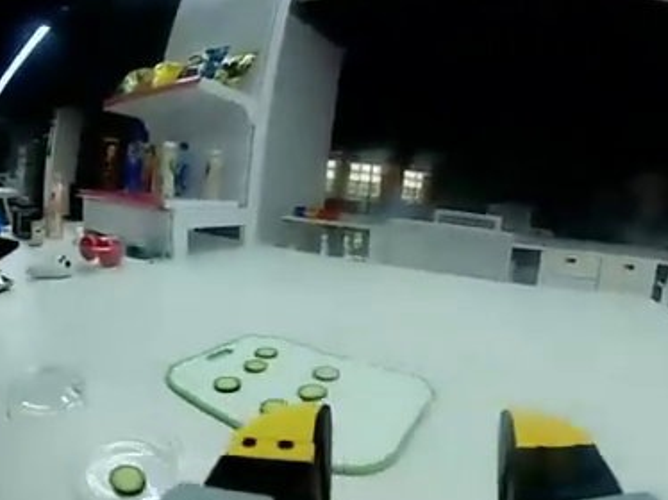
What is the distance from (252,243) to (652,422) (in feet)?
4.242

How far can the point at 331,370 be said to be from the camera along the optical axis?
451 mm

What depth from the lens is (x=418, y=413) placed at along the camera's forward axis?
0.362 metres

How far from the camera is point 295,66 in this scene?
318.1cm

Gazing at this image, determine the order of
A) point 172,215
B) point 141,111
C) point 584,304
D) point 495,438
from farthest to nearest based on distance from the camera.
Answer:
point 141,111 > point 172,215 > point 584,304 > point 495,438

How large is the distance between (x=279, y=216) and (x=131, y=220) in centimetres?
217.7

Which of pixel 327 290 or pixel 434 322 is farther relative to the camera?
pixel 327 290

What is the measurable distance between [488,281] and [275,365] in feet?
2.607

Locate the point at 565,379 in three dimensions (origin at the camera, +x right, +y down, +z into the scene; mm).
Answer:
(301, 183, 416)

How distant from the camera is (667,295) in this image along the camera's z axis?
1.662 metres

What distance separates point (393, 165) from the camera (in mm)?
4099

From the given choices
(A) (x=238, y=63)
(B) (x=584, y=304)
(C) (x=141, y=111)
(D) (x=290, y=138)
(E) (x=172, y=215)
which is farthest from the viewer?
(D) (x=290, y=138)

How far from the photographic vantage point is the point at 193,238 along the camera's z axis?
144.2cm

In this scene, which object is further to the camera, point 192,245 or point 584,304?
point 192,245

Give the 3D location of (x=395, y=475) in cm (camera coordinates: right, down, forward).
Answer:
(4.1, 19.0, 27.2)

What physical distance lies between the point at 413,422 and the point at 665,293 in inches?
93.76

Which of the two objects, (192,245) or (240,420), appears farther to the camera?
(192,245)

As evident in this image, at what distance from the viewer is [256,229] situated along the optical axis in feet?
4.533

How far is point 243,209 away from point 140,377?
96.3cm

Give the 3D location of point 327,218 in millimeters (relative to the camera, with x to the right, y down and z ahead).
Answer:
(-50, -242, 2935)

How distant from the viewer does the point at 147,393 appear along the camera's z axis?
0.361 metres

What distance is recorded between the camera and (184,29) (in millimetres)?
1462

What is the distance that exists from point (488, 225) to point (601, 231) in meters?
2.132
